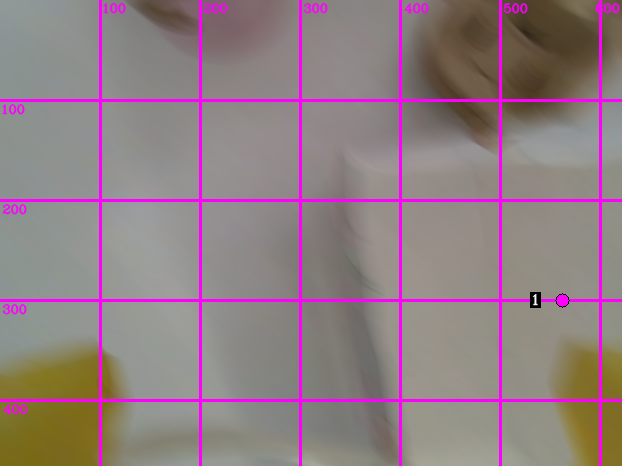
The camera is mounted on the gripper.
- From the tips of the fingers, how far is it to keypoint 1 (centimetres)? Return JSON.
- {"estimate_cm": 34}
